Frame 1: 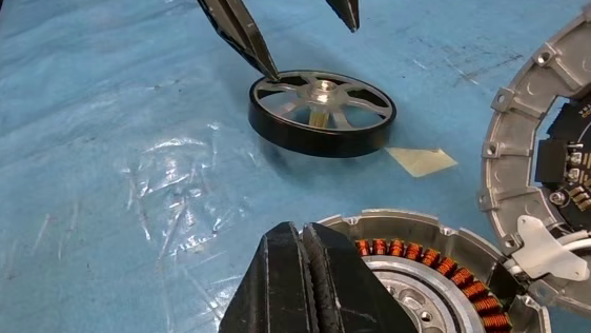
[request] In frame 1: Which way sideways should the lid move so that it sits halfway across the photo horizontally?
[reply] left
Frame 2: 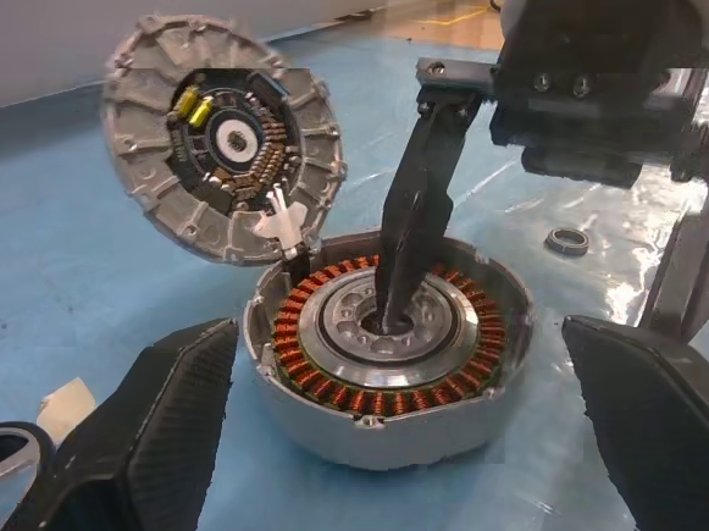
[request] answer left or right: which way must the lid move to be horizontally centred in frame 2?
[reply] right
